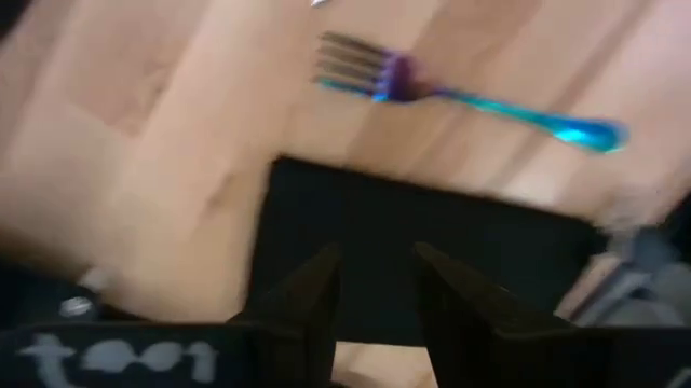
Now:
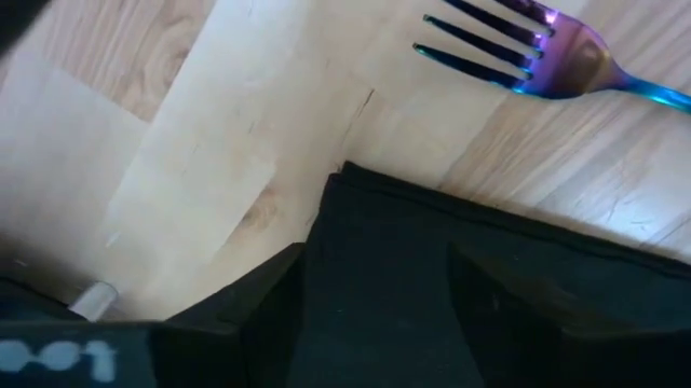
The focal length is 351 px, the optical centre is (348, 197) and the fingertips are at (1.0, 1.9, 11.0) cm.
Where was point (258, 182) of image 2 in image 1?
[218, 172]
